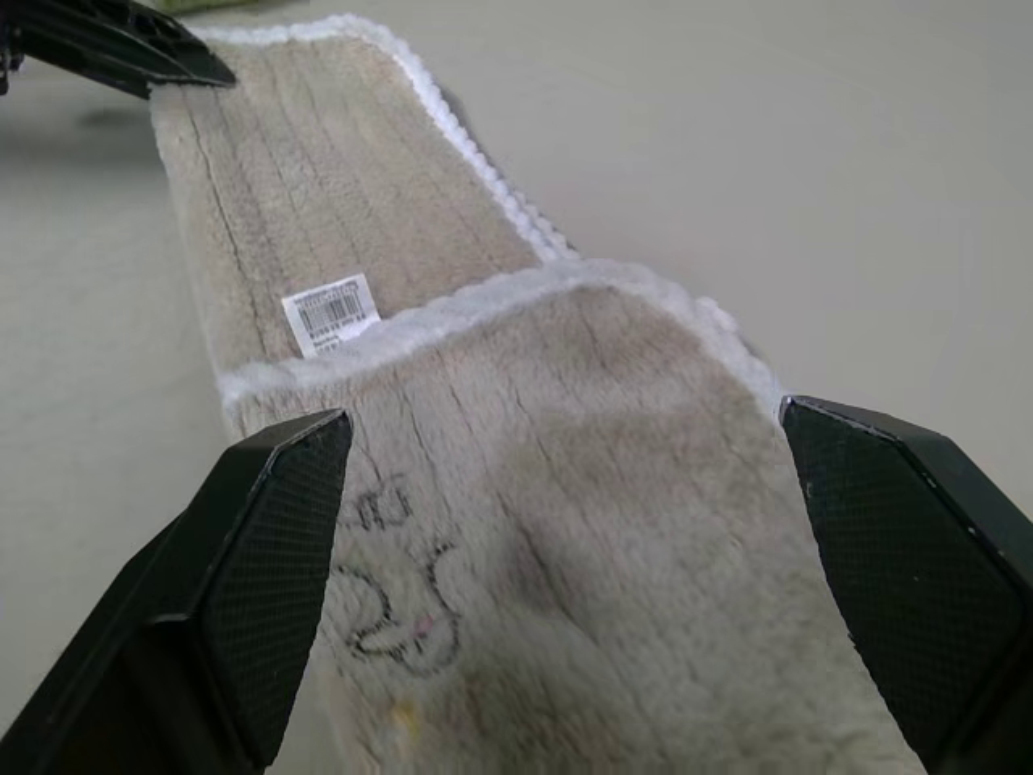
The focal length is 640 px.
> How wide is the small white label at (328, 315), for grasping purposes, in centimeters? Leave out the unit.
2.3
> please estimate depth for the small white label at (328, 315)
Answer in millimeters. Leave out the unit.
175
